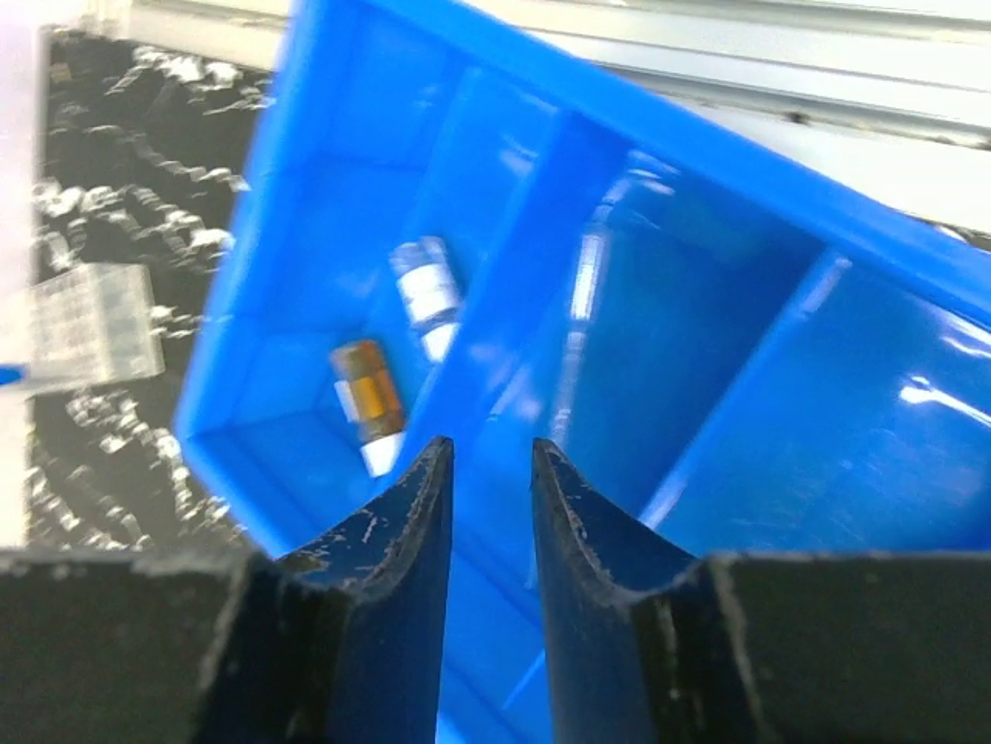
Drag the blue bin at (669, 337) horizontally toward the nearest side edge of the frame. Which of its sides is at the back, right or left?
left
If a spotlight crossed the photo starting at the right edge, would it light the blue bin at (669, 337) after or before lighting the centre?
before
